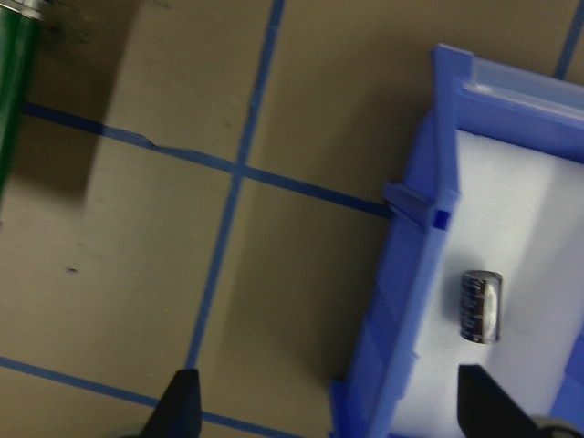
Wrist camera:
<question>Of the two, pixel (429, 227) and pixel (118, 302), which one is farther back?</question>
<answer>Pixel (118, 302).</answer>
<question>From where this photo was taken, how far away is pixel (492, 387)?</question>
<answer>12.5 centimetres.</answer>
<question>So how far away from us is pixel (441, 271) in this picture?</question>
<answer>38.2 centimetres.</answer>
